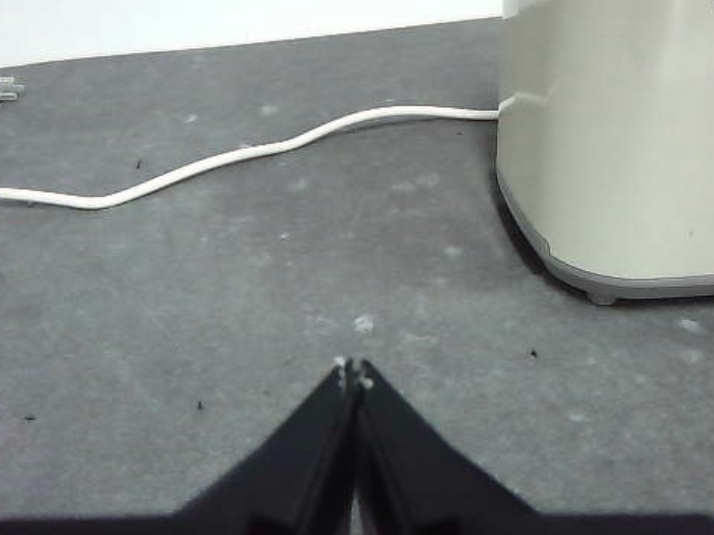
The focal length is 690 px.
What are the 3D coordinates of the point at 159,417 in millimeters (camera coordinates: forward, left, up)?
(294, 83, -64)

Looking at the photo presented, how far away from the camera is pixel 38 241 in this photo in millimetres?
423

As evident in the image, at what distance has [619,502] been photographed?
0.795 feet

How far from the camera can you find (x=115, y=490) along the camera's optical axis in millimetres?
265

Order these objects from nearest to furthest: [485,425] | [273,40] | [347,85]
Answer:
[485,425]
[347,85]
[273,40]

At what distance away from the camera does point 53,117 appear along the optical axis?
23.53 inches

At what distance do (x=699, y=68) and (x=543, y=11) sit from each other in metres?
0.068

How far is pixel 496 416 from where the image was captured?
0.279m

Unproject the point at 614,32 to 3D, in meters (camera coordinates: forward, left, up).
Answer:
(0.251, -0.095, 0.086)

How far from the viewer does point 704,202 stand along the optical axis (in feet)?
0.924

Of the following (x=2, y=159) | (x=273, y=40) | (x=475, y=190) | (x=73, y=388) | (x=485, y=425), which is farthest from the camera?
(x=273, y=40)

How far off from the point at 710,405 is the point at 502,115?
0.183 m

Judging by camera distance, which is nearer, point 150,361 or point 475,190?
point 150,361

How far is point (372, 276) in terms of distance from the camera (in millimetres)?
365

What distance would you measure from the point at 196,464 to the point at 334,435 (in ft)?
0.618

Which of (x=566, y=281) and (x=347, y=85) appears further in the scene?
(x=347, y=85)

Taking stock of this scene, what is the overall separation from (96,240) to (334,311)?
0.170 metres

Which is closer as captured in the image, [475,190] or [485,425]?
[485,425]

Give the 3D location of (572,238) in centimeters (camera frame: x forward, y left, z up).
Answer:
(30.8, -9.6, 1.3)

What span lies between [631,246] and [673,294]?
3.6 centimetres

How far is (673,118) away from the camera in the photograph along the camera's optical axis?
261 mm

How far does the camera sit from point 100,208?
0.452 metres

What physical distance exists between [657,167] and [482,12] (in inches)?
20.76
